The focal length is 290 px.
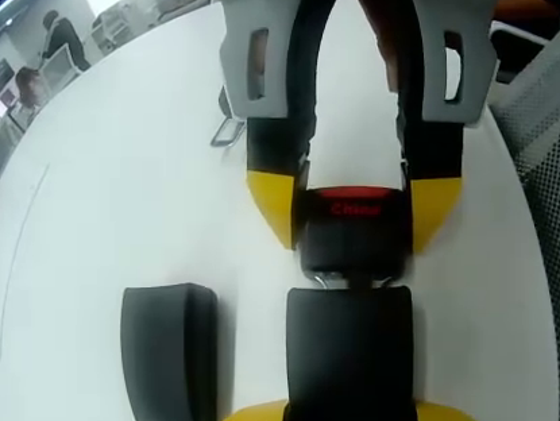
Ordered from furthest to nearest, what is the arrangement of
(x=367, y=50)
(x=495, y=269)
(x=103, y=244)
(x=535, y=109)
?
1. (x=367, y=50)
2. (x=103, y=244)
3. (x=535, y=109)
4. (x=495, y=269)

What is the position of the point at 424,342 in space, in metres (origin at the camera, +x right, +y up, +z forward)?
(0.066, -0.061, 0.111)

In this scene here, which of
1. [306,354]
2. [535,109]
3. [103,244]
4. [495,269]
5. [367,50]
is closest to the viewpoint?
[306,354]

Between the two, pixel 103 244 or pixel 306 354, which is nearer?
pixel 306 354

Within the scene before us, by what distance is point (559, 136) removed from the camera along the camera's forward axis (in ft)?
0.39

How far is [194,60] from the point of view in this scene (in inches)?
12.50

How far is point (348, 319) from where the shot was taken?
9.6 cm

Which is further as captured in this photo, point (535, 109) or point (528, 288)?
point (535, 109)

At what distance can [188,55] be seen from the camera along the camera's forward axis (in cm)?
33.4

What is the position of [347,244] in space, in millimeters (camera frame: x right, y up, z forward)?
(29, -15, 120)

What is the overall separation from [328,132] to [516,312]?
0.16 meters

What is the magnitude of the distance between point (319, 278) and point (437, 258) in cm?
6.3

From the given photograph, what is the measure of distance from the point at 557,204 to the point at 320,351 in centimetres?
17.2

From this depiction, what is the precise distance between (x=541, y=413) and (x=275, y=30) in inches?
8.54

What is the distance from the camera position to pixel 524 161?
0.15 meters

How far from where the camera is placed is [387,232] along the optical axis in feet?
0.39

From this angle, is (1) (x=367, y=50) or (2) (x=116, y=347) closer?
(2) (x=116, y=347)

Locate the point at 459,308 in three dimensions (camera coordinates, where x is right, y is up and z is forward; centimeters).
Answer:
(8.7, -4.6, 11.4)

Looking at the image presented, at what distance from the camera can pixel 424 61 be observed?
0.270ft

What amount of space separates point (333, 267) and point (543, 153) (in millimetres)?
169

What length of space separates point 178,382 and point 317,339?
73 millimetres

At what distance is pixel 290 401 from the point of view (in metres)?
0.09

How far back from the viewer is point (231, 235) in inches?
6.58
